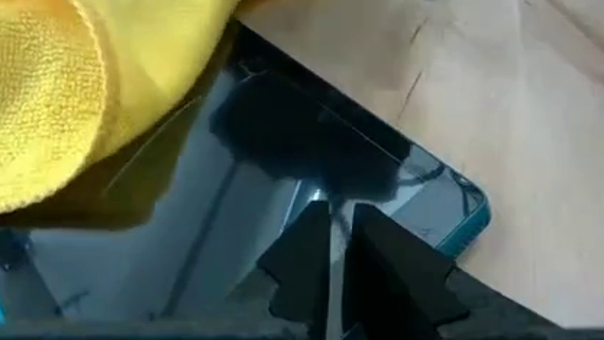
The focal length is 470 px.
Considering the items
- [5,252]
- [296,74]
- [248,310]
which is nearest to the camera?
[248,310]

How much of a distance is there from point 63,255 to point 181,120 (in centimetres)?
5.2

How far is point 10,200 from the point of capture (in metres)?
0.12

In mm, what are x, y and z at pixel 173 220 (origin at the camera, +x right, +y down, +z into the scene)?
(-36, 14, 131)

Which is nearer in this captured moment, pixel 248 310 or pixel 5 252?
pixel 248 310

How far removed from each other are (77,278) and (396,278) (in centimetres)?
8.7

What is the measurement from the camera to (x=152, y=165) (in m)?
0.14

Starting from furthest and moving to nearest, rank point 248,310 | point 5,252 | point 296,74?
point 296,74
point 5,252
point 248,310

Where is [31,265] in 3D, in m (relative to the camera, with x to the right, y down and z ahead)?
(-0.071, 0.025, 0.123)

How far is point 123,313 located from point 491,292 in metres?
0.09

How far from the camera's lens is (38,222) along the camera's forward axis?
12.9 cm

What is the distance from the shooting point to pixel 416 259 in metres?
0.08

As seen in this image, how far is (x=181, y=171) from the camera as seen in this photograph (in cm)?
14.0

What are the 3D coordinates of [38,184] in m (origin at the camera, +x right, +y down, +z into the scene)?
(-0.071, 0.004, 0.125)

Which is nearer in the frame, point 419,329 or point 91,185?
point 419,329

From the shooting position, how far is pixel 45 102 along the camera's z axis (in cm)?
13.1

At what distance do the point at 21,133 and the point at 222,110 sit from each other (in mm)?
58

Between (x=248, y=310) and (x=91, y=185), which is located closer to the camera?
(x=248, y=310)

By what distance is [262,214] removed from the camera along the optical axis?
13.2 centimetres

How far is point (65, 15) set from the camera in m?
0.14

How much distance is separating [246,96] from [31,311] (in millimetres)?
85

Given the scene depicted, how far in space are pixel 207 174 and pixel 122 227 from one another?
28 millimetres

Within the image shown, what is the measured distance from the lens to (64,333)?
0.03 m
